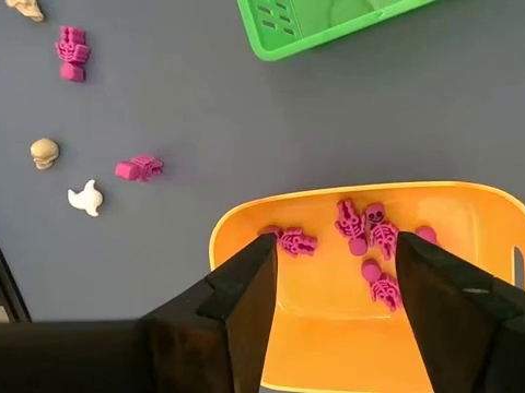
Q: If the camera image is displayed rotated a half-turn, which side, left or right, would the pink trinket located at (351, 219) be on relative to the white ghost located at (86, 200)?
A: left
Q: If the pink trinket should be pushed toward the white ghost, do the fingers go on its right or left side in the camera image?
A: right
